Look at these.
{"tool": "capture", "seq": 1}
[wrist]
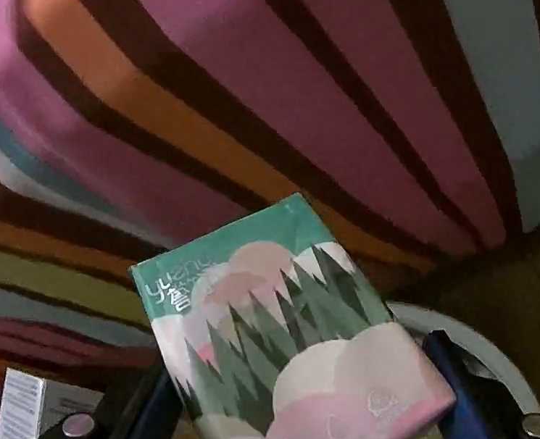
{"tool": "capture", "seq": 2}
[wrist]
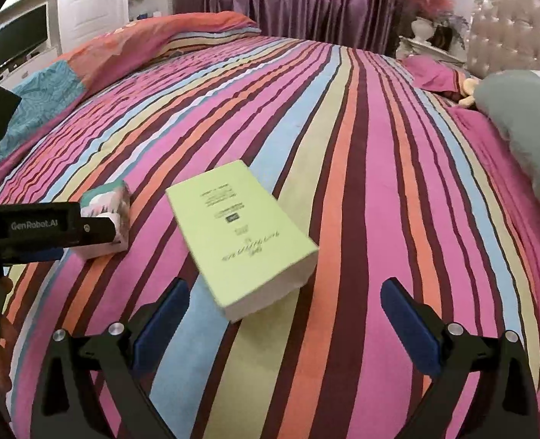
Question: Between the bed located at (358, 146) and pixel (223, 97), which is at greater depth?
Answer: pixel (223, 97)

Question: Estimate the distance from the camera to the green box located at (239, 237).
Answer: around 11.6 cm

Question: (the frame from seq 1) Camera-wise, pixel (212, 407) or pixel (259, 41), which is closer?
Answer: pixel (212, 407)

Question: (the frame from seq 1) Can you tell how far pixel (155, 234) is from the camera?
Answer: around 18.1 cm

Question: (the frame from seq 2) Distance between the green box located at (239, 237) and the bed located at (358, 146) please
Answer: around 21.0 cm

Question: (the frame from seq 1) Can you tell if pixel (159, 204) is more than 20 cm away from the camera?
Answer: no

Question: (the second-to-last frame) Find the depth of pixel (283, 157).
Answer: around 15.3 cm

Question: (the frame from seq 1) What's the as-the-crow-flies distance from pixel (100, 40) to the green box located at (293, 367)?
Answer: around 9.4 cm

